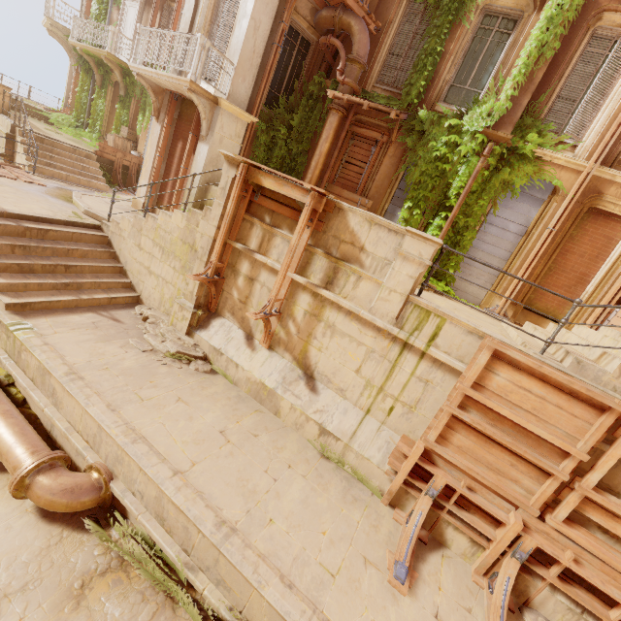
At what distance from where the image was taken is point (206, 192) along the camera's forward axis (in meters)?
10.4

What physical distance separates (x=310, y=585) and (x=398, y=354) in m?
3.66

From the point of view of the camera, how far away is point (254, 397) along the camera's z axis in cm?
692

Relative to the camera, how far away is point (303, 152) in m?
11.0

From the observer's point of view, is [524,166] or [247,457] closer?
[247,457]

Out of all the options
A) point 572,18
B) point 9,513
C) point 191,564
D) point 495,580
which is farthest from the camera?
point 572,18

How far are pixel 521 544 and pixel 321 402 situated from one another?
383 cm

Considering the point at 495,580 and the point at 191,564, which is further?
the point at 495,580

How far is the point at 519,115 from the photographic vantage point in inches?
340

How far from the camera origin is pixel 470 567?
5.19 m

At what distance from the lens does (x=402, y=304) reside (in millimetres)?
5652

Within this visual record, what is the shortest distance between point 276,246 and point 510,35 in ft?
31.6

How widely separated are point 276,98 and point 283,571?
42.4 feet

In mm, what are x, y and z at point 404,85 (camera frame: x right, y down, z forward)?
(2994, -7184, 9930)

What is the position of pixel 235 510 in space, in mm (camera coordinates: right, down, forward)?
(-1080, 2879, 4461)

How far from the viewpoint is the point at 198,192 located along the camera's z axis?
409 inches

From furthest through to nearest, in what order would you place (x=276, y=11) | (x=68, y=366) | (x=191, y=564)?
(x=276, y=11) > (x=68, y=366) > (x=191, y=564)

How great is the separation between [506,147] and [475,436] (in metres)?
8.40

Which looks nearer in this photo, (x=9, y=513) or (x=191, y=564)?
(x=191, y=564)

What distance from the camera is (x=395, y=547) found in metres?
4.96

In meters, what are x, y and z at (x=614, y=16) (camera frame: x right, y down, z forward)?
(7.83, -7.58, 8.00)

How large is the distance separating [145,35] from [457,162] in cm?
1045

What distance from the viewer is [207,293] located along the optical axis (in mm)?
7547
